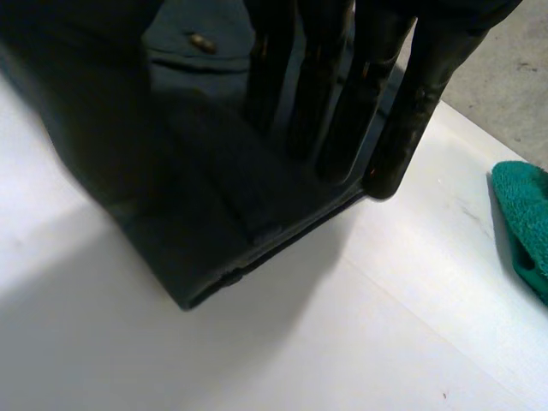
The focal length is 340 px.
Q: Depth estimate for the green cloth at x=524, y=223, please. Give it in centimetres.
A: ~26.1cm
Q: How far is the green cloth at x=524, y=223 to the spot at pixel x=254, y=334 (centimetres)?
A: ~24.8cm
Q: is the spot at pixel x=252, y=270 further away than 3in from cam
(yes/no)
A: yes
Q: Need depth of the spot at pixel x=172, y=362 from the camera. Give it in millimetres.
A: ~104mm
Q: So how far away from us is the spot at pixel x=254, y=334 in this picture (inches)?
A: ~4.8in
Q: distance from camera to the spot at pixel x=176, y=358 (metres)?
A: ~0.105m
